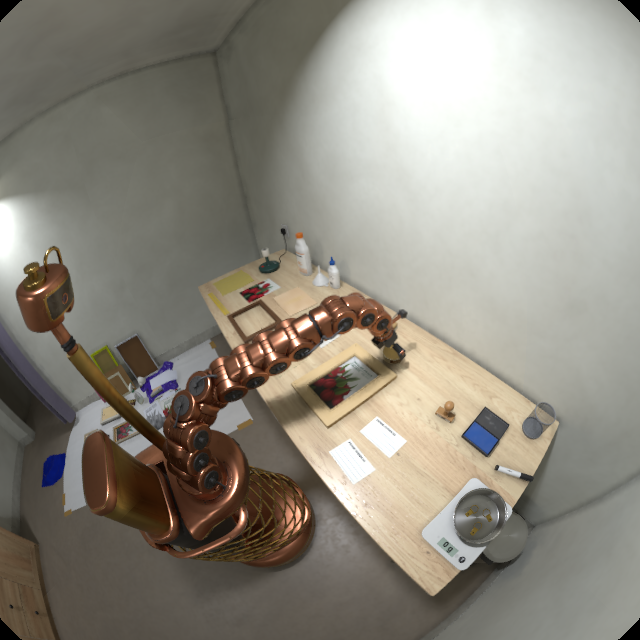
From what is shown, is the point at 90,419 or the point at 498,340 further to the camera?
the point at 90,419

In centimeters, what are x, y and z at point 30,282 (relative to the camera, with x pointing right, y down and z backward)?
(-56.8, -7.4, -28.6)

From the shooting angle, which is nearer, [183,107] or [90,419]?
[183,107]

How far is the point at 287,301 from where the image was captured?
132.5 cm

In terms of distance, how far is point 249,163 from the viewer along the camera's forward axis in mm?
1699

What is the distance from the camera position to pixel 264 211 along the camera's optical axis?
1.882 meters

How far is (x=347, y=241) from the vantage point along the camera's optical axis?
1.221 m

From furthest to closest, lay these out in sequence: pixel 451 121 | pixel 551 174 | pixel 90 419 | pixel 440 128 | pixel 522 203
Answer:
1. pixel 90 419
2. pixel 440 128
3. pixel 451 121
4. pixel 522 203
5. pixel 551 174

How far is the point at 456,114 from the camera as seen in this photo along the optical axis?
493 millimetres

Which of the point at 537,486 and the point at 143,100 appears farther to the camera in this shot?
the point at 143,100

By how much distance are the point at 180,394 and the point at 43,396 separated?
7.864ft

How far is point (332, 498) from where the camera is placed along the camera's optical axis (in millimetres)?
1270

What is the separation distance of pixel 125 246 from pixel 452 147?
2.221 meters

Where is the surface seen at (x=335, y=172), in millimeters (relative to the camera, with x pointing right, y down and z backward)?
(68, -649, -1035)

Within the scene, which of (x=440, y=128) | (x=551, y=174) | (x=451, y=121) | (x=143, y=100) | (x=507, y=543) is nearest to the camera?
(x=551, y=174)

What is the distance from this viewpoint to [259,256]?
2.453m

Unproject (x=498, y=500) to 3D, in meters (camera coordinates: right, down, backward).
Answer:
(0.454, 0.459, -0.449)

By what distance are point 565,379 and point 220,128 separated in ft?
8.446

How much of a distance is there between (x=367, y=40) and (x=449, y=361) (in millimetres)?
1194

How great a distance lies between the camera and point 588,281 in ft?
1.328

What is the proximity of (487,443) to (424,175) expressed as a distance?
0.842 m

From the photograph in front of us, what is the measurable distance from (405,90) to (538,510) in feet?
6.063

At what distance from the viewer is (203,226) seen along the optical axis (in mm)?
1994
